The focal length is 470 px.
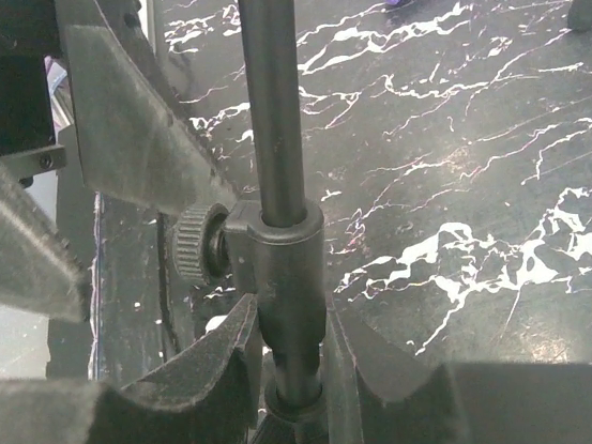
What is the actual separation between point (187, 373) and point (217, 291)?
283mm

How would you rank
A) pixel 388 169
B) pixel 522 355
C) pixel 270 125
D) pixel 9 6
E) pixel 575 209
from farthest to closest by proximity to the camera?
1. pixel 388 169
2. pixel 575 209
3. pixel 522 355
4. pixel 9 6
5. pixel 270 125

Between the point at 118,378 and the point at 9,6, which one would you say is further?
the point at 118,378

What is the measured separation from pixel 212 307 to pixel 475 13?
313mm

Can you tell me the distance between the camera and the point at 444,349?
28.0 cm

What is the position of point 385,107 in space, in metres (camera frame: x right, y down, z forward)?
(0.071, -0.091, 0.371)

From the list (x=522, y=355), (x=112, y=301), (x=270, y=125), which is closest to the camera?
(x=270, y=125)

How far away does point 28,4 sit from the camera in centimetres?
15.8

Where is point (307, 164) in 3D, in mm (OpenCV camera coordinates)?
(10, -47, 379)

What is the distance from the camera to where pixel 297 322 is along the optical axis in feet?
0.404

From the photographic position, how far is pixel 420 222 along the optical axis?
321mm

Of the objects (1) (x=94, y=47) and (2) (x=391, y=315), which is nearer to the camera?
(1) (x=94, y=47)

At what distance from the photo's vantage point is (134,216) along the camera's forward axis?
0.435m

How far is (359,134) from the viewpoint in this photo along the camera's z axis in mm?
371

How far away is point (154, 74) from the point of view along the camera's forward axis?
163 millimetres

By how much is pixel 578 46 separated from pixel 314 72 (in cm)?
20.4

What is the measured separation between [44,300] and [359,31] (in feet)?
1.239

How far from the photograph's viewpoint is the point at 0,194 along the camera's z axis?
105 millimetres

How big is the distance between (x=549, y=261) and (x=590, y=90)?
0.412 feet

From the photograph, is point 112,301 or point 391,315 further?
point 112,301

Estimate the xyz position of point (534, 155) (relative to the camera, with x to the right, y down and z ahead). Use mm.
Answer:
(159, -44, 308)

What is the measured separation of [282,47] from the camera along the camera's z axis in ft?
0.286

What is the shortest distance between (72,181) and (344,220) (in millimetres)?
308
